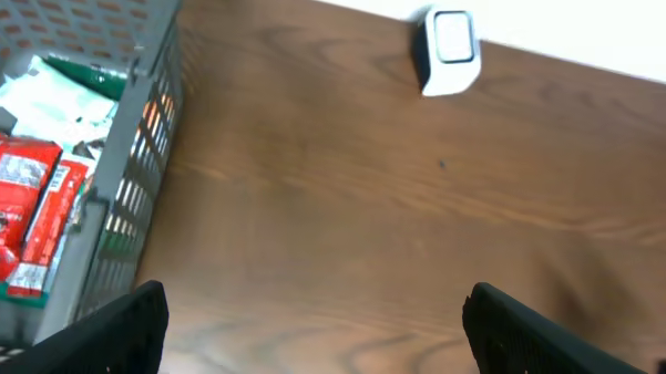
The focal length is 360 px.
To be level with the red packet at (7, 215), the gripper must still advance 24.7 cm.
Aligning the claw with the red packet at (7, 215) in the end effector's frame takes 32.4 cm left and 13.1 cm down.
